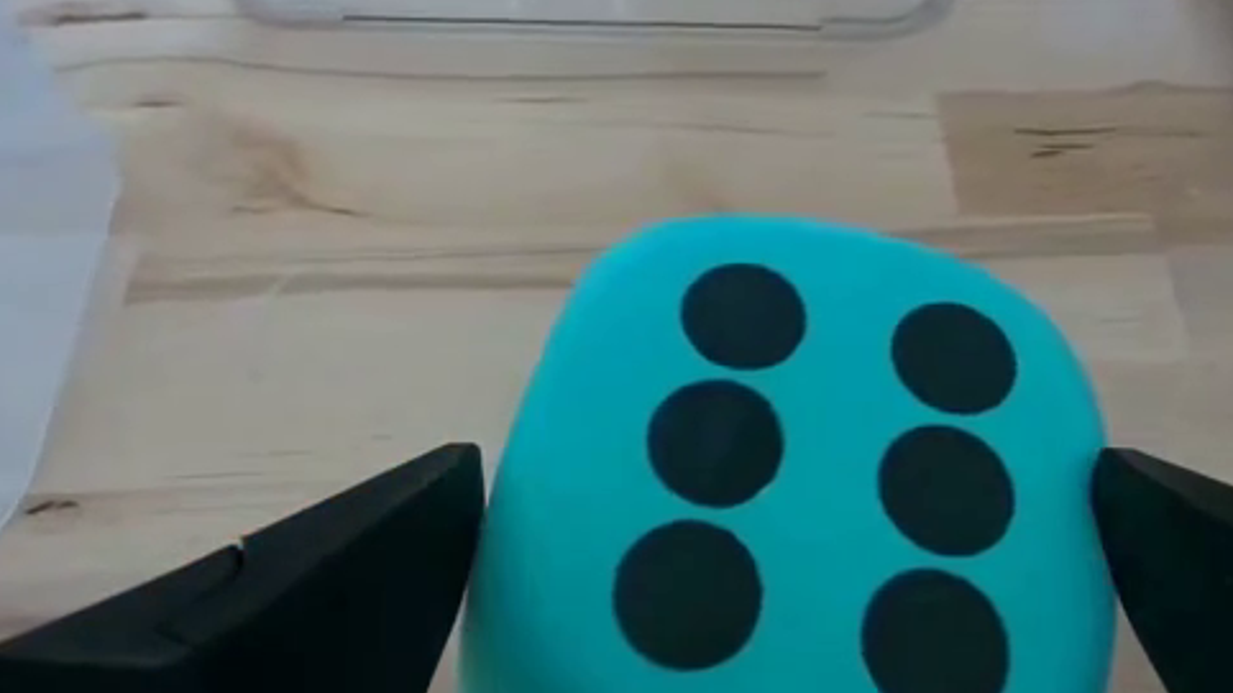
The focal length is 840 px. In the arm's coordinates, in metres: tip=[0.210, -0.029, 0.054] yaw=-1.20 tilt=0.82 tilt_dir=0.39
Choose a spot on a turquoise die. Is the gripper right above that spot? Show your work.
Turquoise die: at (791, 612)
Spot straight below the gripper: (793, 479)
Error right in the picture ≈ -0.001 m
Error up in the picture ≈ -0.018 m
Picture right, in the arm's axes = (cos(yaw), sin(yaw)) = (cos(-1.20), sin(-1.20)) = (0.362, -0.932)
Picture up, in the arm's axes = (-sin(yaw), cos(yaw)) = (0.932, 0.362)
Move = error right * picture right + error up * picture up = -0.001 * (0.362, -0.932) + (-0.018) * (0.932, 0.362) = (-0.017, -0.006) m
New position = tip + move = (0.210, -0.029) + (-0.017, -0.006) = (0.193, -0.035) m
Distance to move = sqrt((-0.017)^2 + (-0.006)^2) = 0.018 m
Lined up (within 0.02 m)? 0.018 < 0.02, so yes
